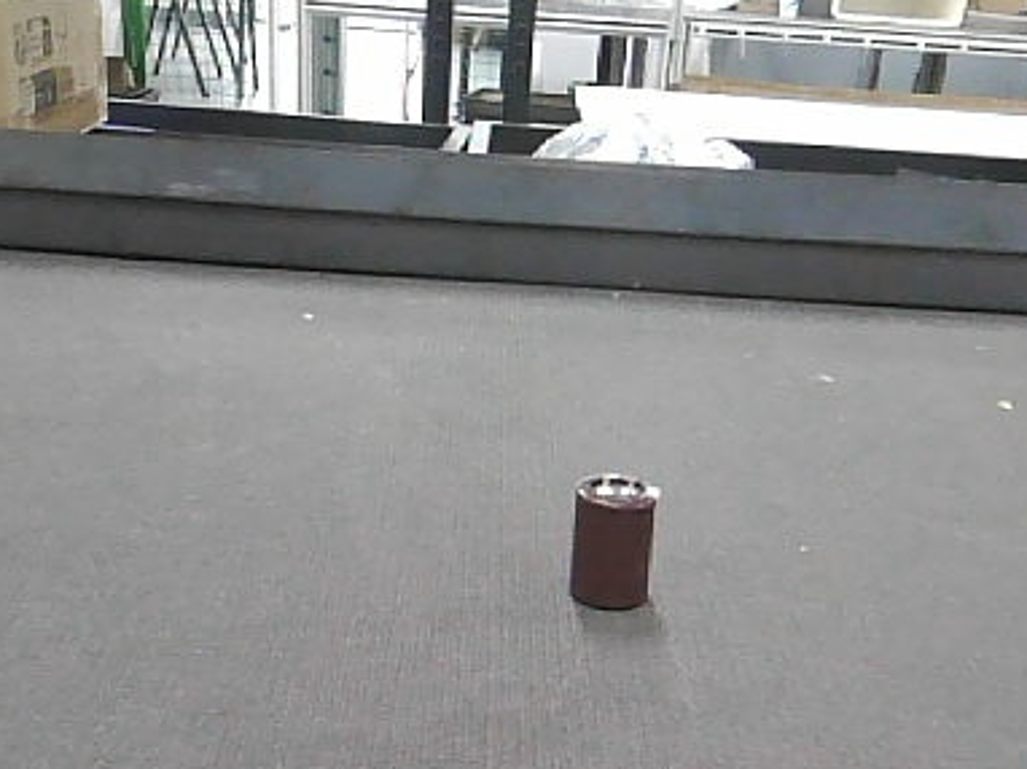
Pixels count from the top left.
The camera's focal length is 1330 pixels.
Does the cylindrical capacitor have a width larger than 2 in? Reply YES or NO.
NO
How much does the cylindrical capacitor measure along its longest side? Answer in inches. Number only.
1.9
what's the real distance the cylindrical capacitor to the grey mat
Answer in inches. Number only.
7.6
What's the depth to the grey mat? Answer in inches. Number only.
16.9
